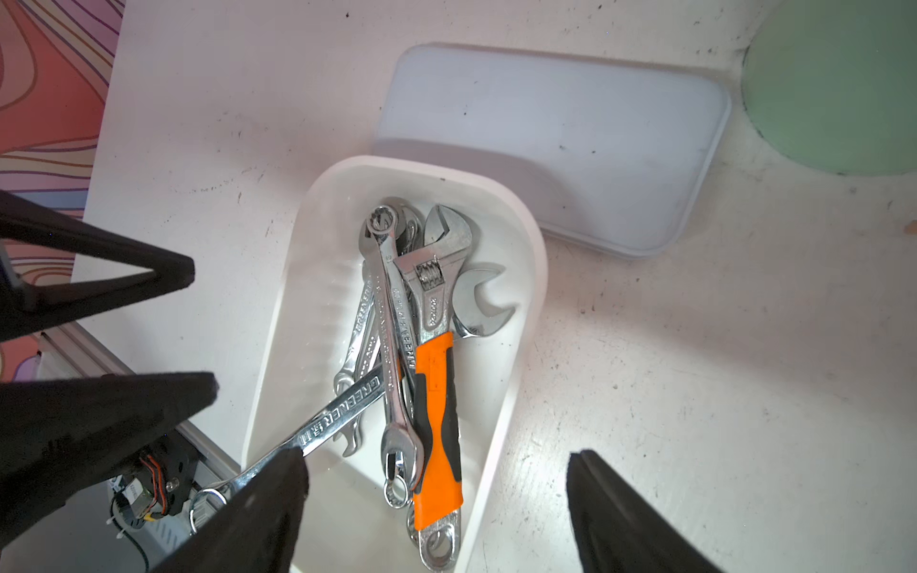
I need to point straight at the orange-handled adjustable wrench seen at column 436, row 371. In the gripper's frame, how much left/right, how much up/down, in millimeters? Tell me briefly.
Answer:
Move 8 millimeters to the left and 47 millimeters down.
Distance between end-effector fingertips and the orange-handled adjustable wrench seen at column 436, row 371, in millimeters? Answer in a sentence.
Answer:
Measured at the fingertips, my distance to the orange-handled adjustable wrench seen at column 436, row 371 is 107 millimeters.
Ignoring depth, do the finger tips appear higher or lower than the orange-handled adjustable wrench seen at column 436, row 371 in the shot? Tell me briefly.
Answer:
In the shot, the finger tips appear lower than the orange-handled adjustable wrench seen at column 436, row 371.
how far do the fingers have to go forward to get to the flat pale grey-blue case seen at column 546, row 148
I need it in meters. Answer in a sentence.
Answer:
To be level with the flat pale grey-blue case seen at column 546, row 148, the gripper must still advance 0.146 meters.
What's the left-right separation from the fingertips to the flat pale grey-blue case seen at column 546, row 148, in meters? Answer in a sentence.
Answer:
Laterally, the flat pale grey-blue case seen at column 546, row 148 lies away from the gripper tips by 0.059 meters to the right.
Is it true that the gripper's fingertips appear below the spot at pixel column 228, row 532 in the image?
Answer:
No.
